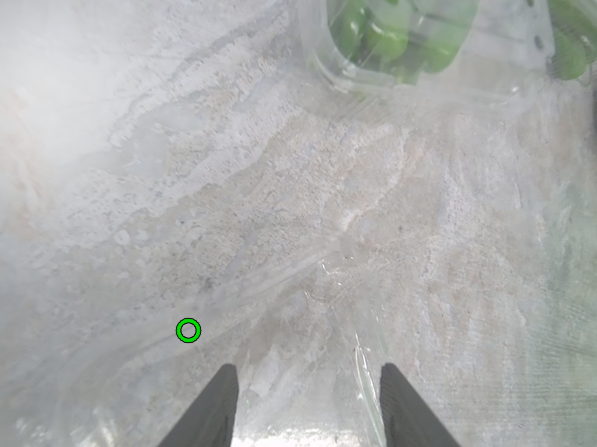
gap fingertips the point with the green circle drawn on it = 6.2 cm
